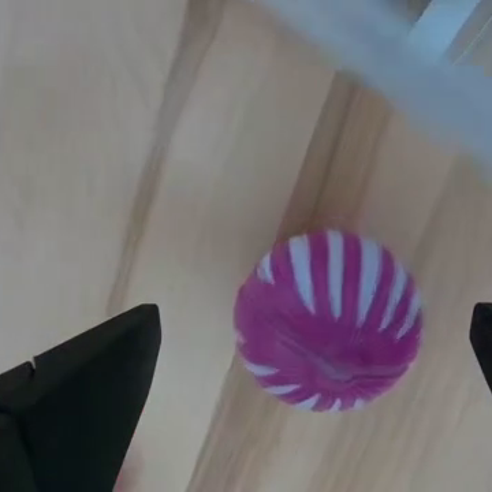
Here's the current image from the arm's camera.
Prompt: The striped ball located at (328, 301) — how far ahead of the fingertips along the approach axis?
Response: 0.015 m

